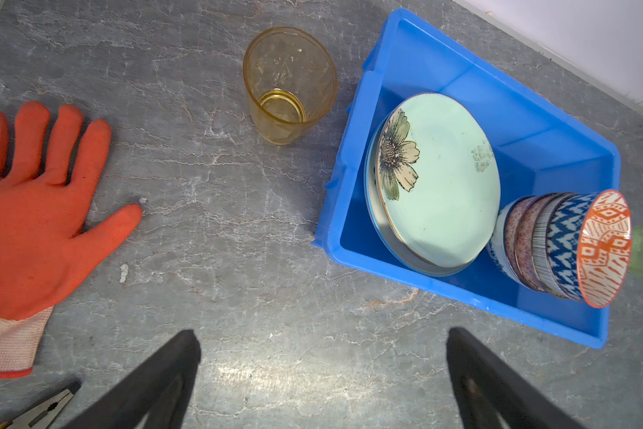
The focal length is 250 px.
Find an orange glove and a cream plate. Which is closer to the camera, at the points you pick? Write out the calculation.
Orange glove: pixel (27, 257), depth ≈ 21.5 cm
Cream plate: pixel (437, 169), depth ≈ 32.1 cm
Compare the depths: 21.5 < 32.1
Answer: orange glove
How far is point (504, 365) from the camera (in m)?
0.074
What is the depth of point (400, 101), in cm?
35.0
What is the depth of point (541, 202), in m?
0.296
